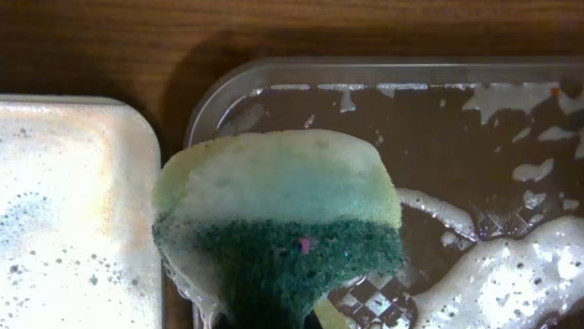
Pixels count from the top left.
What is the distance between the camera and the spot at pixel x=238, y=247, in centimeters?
The spot at pixel x=238, y=247 sits about 7.5 cm away.
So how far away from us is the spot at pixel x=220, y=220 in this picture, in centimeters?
The depth is 7.7 cm.
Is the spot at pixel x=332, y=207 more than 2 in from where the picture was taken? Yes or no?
yes
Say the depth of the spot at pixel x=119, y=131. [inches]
Approximately 7.8 in.
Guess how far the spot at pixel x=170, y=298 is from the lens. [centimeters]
The spot at pixel x=170, y=298 sits about 22.2 cm away.
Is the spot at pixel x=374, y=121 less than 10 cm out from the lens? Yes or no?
no
